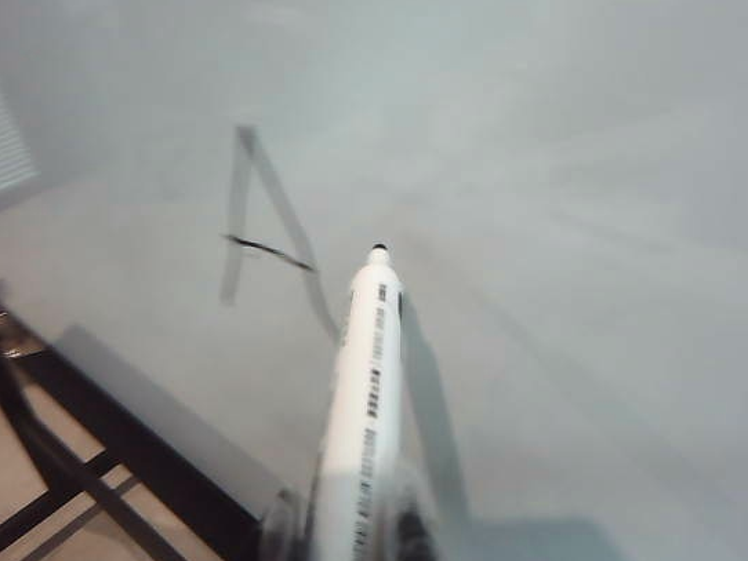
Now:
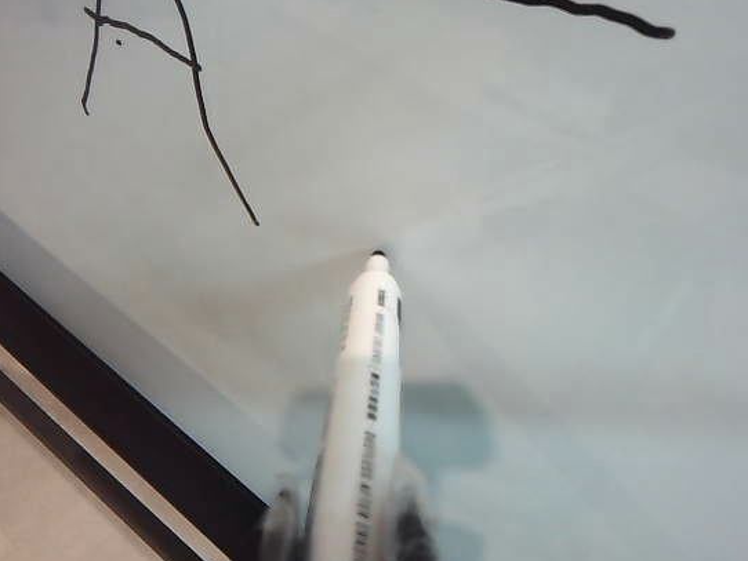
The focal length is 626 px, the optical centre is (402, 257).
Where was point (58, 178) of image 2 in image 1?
[202, 351]
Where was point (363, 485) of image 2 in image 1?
moved
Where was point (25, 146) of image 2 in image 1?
[176, 328]
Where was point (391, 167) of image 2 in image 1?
[457, 336]
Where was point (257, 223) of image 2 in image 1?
hidden
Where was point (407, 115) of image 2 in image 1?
[464, 300]
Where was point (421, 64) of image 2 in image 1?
[468, 266]
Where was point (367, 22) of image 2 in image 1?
[427, 241]
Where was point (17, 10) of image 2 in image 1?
[173, 234]
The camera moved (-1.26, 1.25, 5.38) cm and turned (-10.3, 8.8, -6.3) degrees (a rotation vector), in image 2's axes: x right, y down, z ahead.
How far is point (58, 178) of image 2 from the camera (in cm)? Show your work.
In image 1: (202, 351)
Lens distortion: small
Without the rotation = (202, 351) rotated by (10.3, -8.8, 6.3) degrees = (88, 211)
Disparity in y = 211 - 178 = 33 px
Pixels from centre = 211 - 257 = -46 px
Depth = (focal length * move down - pixels from centre * move ahead) / disparity = (626 * 1.25 - (-46) * 5.38) / 33 = (782.5 - (-247.48)) / 33 = 1029.98 / 33 = 31.2 cm
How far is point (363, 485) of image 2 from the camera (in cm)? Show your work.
In image 1: it moved, so can't triangulate
Estimated depth ~ 10.1 cm
